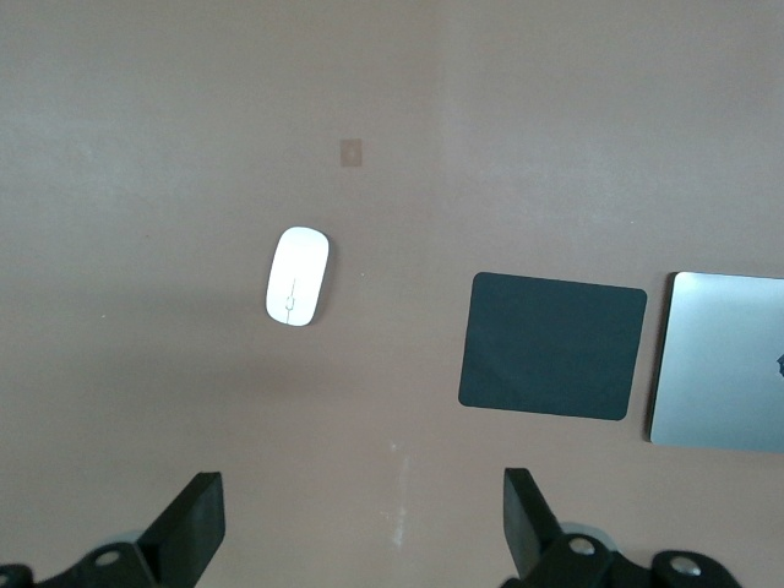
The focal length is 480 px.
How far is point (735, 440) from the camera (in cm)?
57.9
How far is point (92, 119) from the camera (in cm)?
52.3
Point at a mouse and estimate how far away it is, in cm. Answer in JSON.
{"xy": [303, 248], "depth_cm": 53.2}
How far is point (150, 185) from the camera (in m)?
0.53
